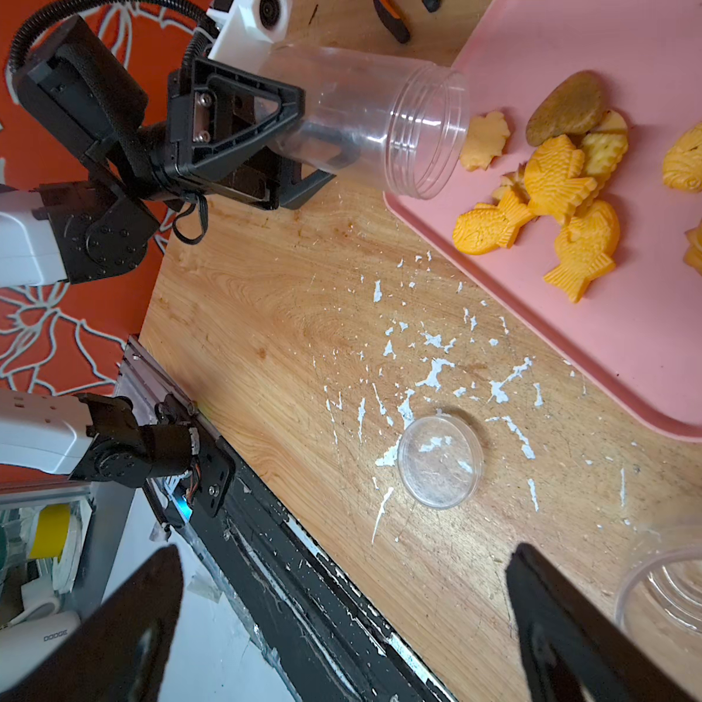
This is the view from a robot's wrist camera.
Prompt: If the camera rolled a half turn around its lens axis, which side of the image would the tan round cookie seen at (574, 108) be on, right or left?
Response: left

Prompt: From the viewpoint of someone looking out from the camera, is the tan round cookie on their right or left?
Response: right

